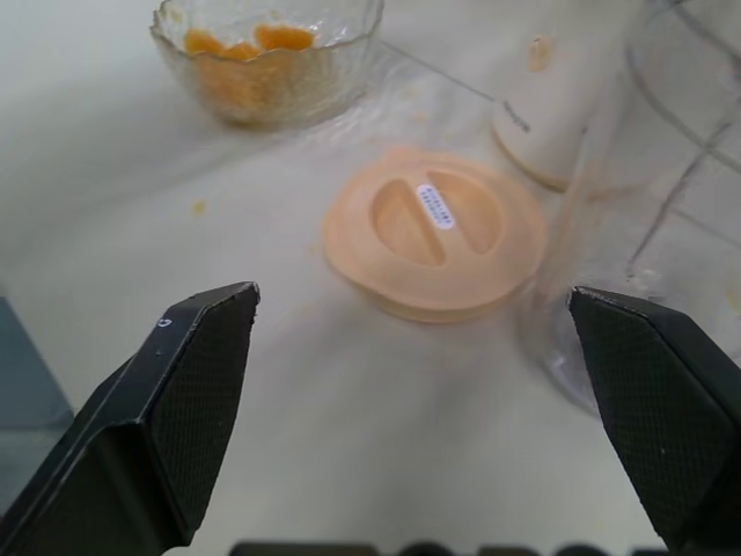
### With a gradient filter shading the lower part of the frame, which of the lid or the orange segment receives heavier shading?
the lid

### In a mirror-image copy of this picture, where would the lid be relative to the orange segment: right or left?
left

### If you listed the objects in the order a Hebrew reader scans a line, which comes last, the lid or the orange segment?
the orange segment

